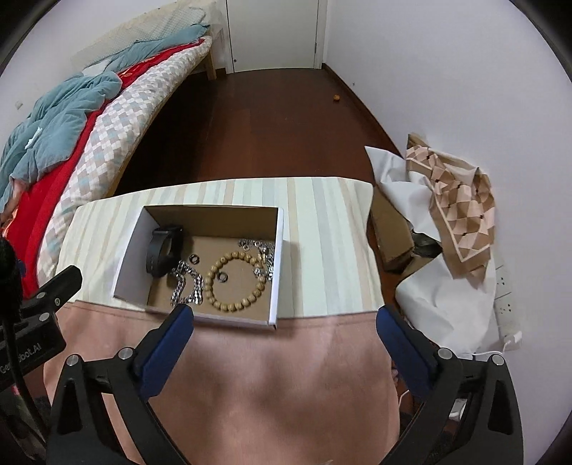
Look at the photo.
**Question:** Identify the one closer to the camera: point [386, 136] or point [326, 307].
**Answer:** Point [326, 307].

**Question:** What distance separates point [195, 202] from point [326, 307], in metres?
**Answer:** 0.244 m.

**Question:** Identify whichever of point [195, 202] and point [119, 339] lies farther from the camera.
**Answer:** Point [195, 202].

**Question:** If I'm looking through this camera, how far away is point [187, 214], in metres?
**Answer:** 0.245 m.

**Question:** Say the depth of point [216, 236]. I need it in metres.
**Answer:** 0.286 m.

